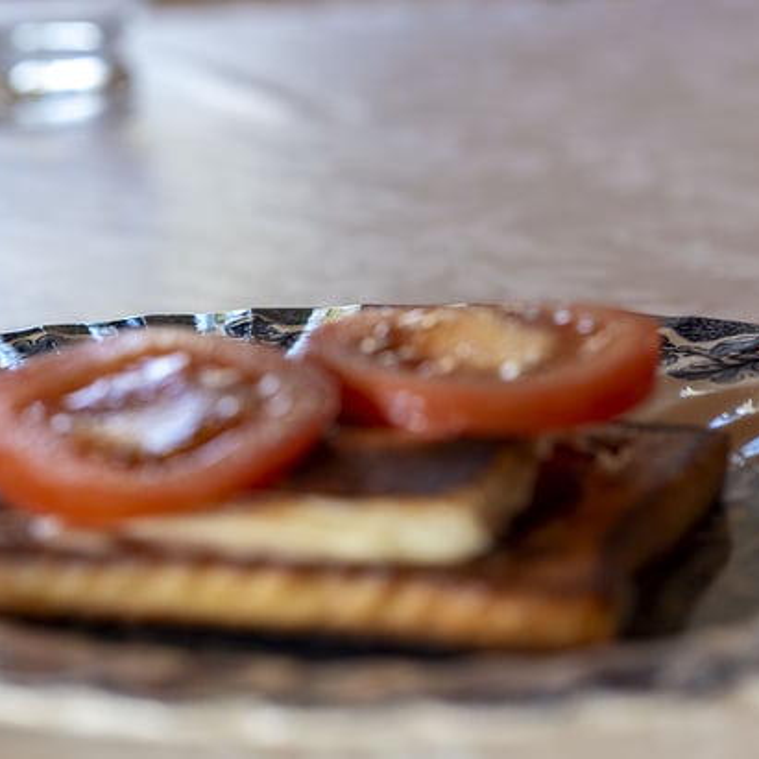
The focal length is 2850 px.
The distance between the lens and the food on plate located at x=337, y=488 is 40.4 cm.
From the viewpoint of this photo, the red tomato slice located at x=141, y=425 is 42.1 cm away.
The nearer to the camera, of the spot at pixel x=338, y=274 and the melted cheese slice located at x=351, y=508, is the melted cheese slice located at x=351, y=508.
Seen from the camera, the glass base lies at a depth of 92.4 cm.
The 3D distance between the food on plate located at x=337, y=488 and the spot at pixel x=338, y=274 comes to 27.8 cm.
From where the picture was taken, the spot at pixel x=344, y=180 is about 79.0 cm away.
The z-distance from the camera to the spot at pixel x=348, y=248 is 70.6 cm.
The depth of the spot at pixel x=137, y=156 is 83.5 cm.
